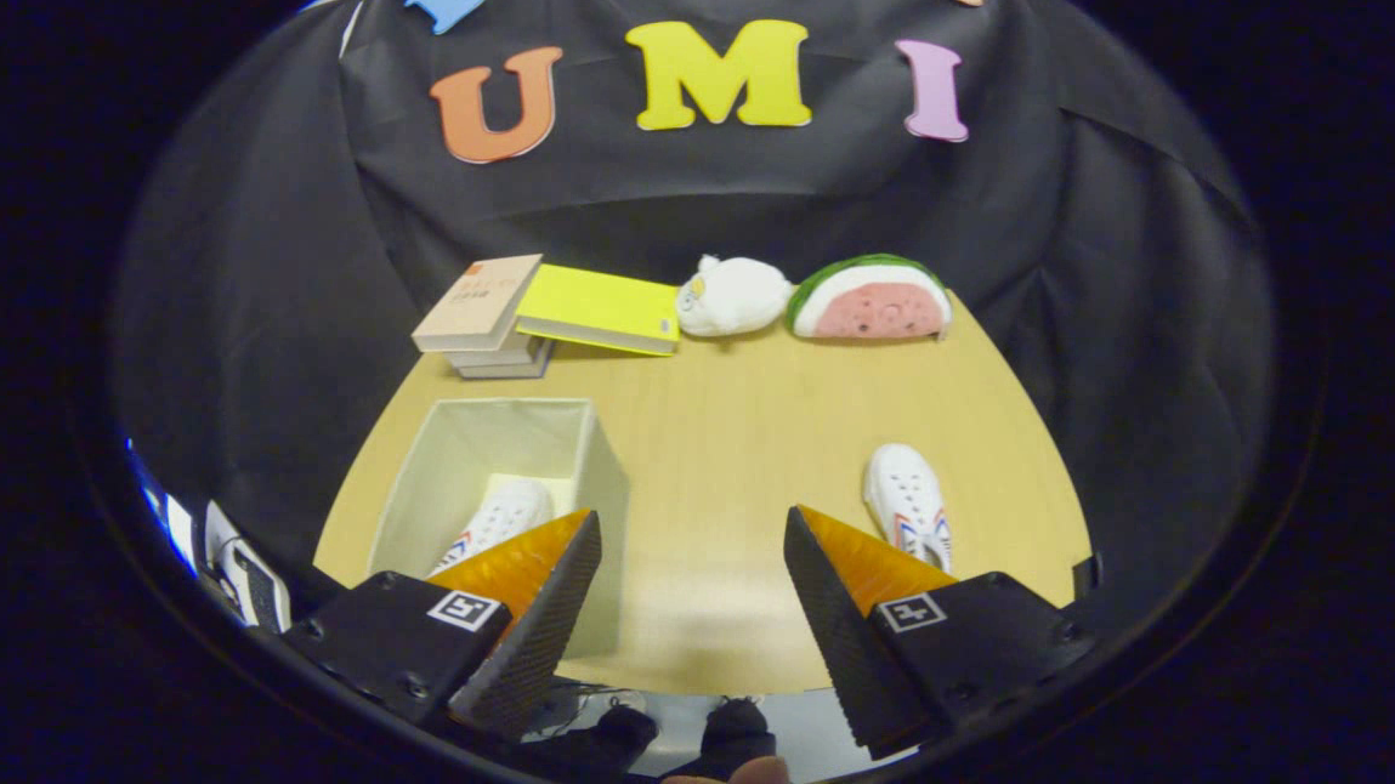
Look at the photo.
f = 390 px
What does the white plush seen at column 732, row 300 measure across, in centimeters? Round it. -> 18 cm
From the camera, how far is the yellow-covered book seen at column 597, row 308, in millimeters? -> 611 mm
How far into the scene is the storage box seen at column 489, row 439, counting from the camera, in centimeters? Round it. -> 41 cm
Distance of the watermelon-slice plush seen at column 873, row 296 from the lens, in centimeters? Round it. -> 57 cm
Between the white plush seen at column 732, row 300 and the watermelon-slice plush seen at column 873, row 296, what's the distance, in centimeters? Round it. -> 23 cm
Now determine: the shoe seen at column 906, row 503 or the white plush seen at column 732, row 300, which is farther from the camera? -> the white plush
